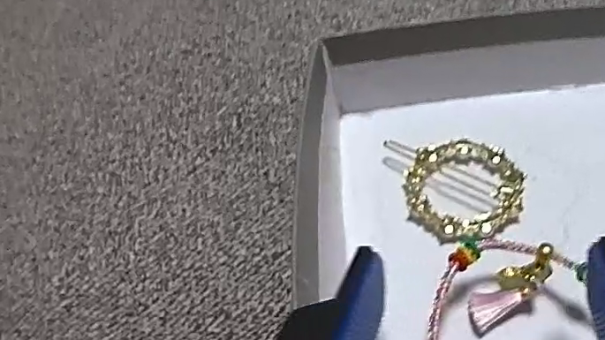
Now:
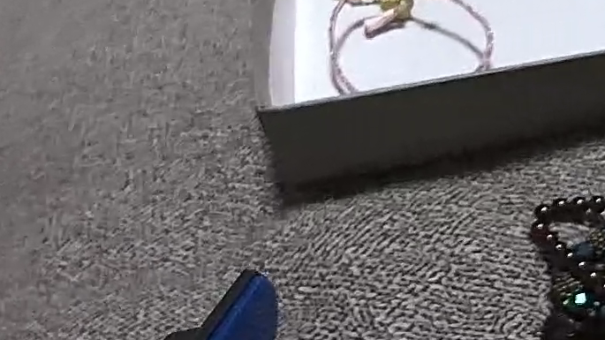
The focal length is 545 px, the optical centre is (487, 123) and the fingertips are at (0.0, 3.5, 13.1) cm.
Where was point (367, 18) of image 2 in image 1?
[475, 290]
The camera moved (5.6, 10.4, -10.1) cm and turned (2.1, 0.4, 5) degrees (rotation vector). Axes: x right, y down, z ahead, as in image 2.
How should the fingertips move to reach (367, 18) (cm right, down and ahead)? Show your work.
Match in image 1: (475, 290)
Lens distortion: small
With the camera's turn undone = (475, 290) rotated by (-2.1, -0.4, -5) degrees = (487, 313)
Parallax in y = 313 − 18 = 295 px
Pixels from centre = 313 − 123 = 190 px
Depth = (focal length × move down − pixels from centre × move ahead) / parallax = (545 × 10.4 − 190 × (-10.1)) / 295 = (5668 − (-1919)) / 295 = 7587 / 295 = 25.7 cm
Right of the camera ≈ -5.8 cm
Down from the camera ≈ -5.1 cm
From the fingertips = (right, down, depth) − fingertips = (-5.8, -5.1, 25.7) − (0.0, 3.5, 13.1) = (-5.8, -8.6, 12.6) cm
Between the fingers? no
